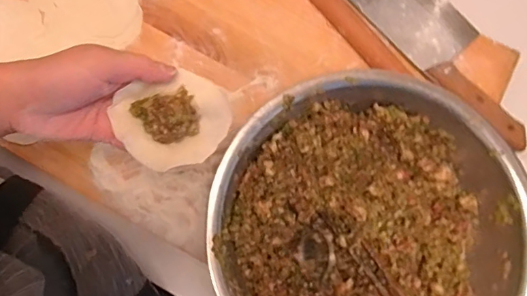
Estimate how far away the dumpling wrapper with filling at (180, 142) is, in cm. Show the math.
Edges: (108, 117), (233, 117)
Actual size ≈ 9.1 cm
Size in the image = 233 - 108 = 125 px
Focal length ≈ 470 px
Depth = focal length * actual size / size in the image = 470 * 9.1 / 125 = 34.2 cm
